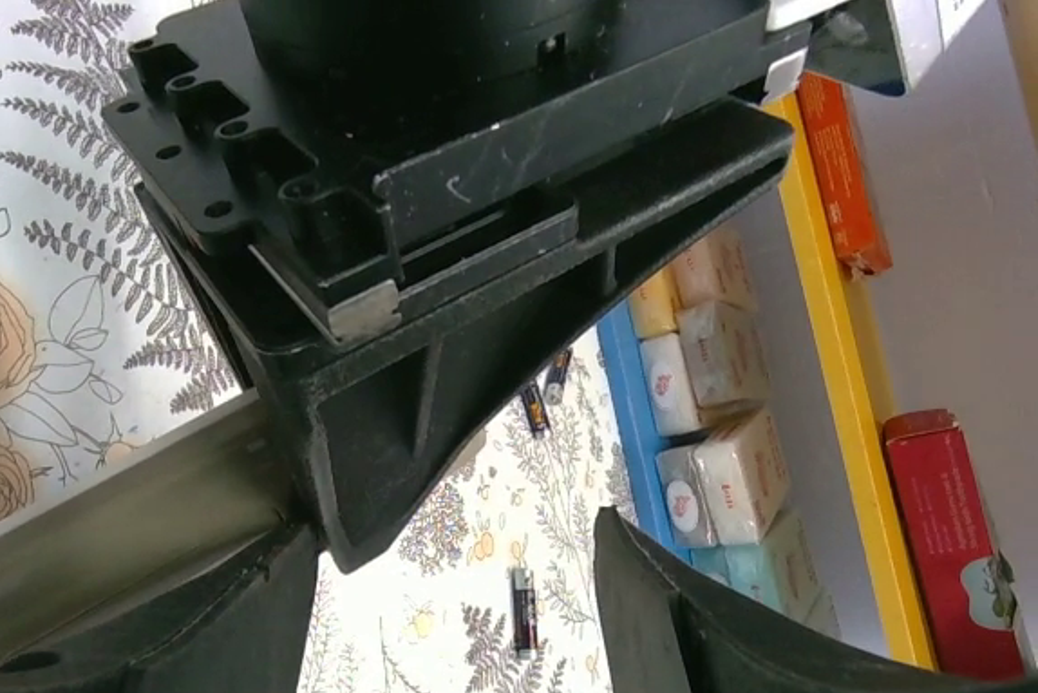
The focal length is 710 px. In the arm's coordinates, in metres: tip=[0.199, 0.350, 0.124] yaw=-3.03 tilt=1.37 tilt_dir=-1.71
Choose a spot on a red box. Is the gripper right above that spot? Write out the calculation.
Red box: at (962, 579)
Going straight down, the gripper lands at: (394, 541)
Gap right in the image ≈ 0.419 m
Gap up in the image ≈ 0.044 m (measured parallel to the ground, though from here the point appears below the landing spot)
Image right, in the arm's axes = (cos(yaw), sin(yaw)) = (cos(-3.03), sin(-3.03)) = (-0.994, -0.111)
Image up, in the arm's axes = (-sin(yaw), cos(yaw)) = (0.111, -0.994)
Move = gap right × image right + gap up × image up = 0.419 × (-0.994, -0.111) + 0.044 × (0.111, -0.994) = (-0.412, -0.090) m
New position = tip + move = (0.199, 0.350) + (-0.412, -0.090) = (-0.213, 0.260) m
Distance to move = √((-0.412)² + (-0.090)²) = 0.422 m
Lined up (within 0.02 m)? 0.422 ≥ 0.02, so no
